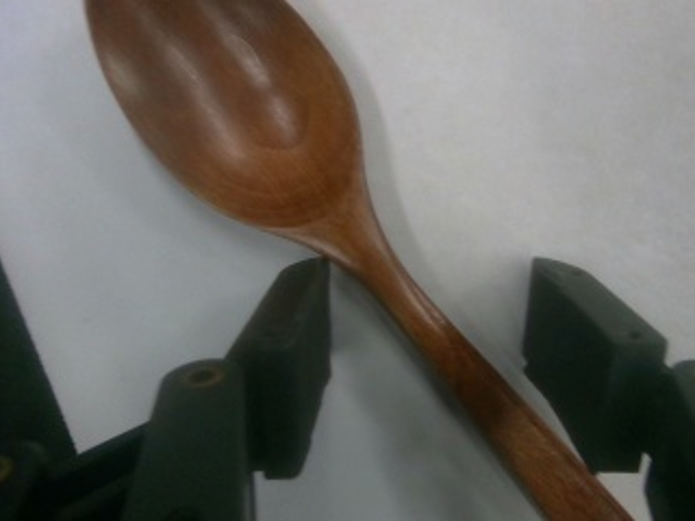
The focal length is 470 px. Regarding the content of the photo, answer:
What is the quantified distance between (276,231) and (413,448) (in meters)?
0.060

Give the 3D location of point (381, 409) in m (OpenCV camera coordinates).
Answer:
(0.008, 0.035, 0.111)

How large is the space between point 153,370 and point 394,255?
0.212 ft

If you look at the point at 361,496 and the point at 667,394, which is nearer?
the point at 667,394

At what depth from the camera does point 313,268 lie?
0.322 ft

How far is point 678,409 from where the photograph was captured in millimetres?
57

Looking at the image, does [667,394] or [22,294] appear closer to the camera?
[667,394]

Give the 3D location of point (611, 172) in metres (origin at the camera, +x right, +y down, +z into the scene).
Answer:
(0.061, -0.020, 0.103)

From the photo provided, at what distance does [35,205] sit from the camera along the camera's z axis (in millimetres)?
117

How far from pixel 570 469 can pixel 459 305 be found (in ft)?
0.135

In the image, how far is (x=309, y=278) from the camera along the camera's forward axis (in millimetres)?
93

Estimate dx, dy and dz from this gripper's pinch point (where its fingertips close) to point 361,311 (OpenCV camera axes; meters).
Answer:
(-0.015, 0.005, -0.001)

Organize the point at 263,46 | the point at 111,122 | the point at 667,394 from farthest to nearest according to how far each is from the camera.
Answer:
the point at 111,122 > the point at 263,46 > the point at 667,394

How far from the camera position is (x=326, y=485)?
0.373ft

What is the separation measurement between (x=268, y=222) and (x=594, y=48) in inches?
3.26

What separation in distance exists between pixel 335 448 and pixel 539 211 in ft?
0.241

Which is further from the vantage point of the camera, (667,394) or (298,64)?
(298,64)

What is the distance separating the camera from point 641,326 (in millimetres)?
65

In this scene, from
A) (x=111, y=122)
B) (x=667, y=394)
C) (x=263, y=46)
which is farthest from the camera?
(x=111, y=122)

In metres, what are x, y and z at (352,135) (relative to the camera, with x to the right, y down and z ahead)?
(0.001, -0.025, 0.096)

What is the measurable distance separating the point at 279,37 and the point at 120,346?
7.9cm

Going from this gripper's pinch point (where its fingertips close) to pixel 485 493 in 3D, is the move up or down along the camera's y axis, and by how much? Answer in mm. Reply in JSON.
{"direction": "down", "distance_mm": 49}

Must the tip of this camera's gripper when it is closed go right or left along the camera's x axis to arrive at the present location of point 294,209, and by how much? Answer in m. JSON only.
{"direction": "left", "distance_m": 0.029}

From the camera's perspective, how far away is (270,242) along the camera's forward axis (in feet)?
0.367

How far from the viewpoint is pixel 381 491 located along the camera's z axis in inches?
4.42

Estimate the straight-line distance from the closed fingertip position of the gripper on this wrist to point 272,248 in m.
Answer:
0.037

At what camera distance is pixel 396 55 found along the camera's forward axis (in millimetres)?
107
